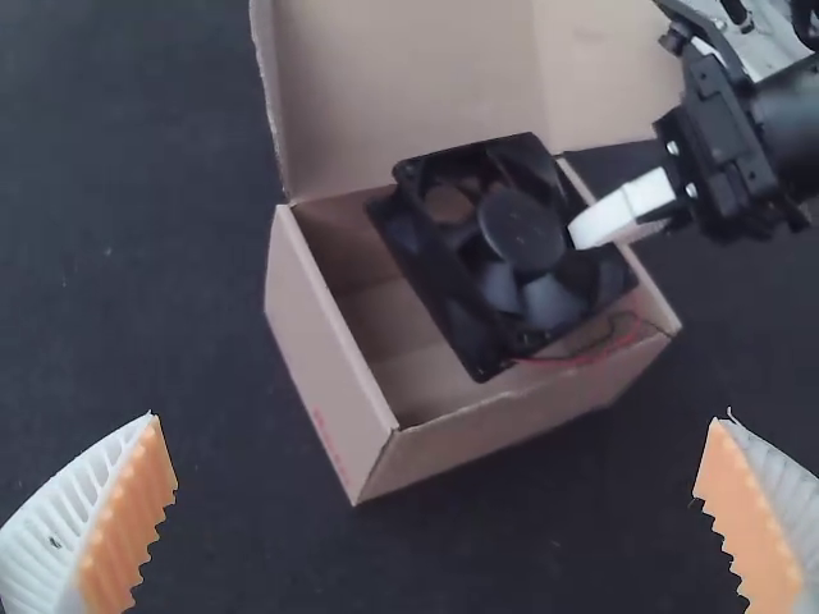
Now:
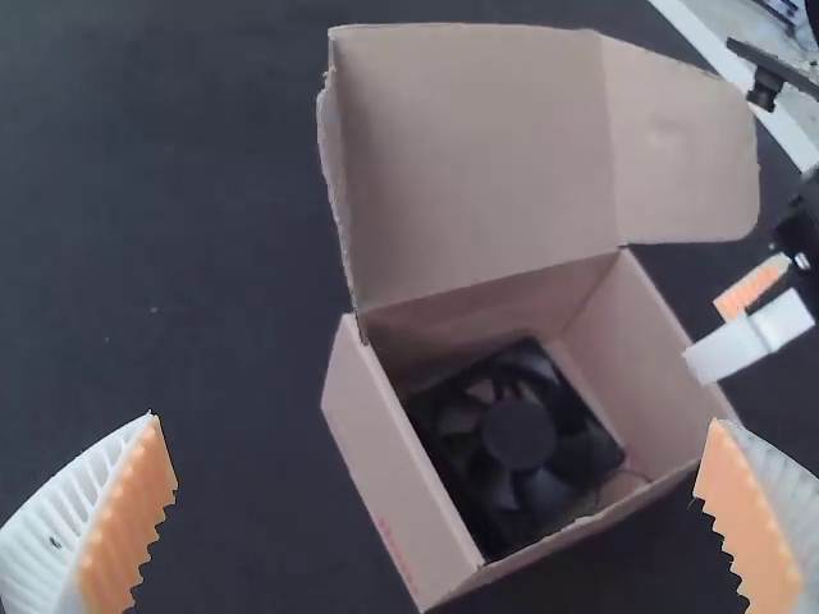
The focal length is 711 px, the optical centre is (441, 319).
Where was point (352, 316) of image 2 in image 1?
[286, 206]
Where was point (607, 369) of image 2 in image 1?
hidden
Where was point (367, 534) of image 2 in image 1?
[310, 432]
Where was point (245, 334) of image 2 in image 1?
[191, 248]
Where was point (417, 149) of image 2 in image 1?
[350, 56]
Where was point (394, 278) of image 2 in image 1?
[329, 176]
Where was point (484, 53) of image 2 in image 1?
out of view
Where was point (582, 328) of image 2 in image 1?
hidden
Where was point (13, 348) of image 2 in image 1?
out of view
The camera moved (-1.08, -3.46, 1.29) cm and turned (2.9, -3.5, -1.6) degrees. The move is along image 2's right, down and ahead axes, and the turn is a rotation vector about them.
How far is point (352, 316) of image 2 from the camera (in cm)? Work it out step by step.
In image 1: (286, 206)
Lens distortion: small
Without the rotation = (286, 206) rotated by (-2.9, 3.5, 1.6) degrees = (334, 240)
Parallax in y = 240 − 316 = -76 px
Pixels from centre = 240 − 319 = -79 px
Depth = (focal length × move down − pixels from centre × move ahead) ÷ parallax = (711 × (-3.46) − (-79) × 1.29) ÷ (-76) = (-2460.06 − (-101.91)) ÷ (-76) = -2358.15 ÷ (-76) = 31.0 cm
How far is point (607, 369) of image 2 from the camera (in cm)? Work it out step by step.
In image 1: hidden, so can't triangulate
Estimated depth ≈ 42.2 cm
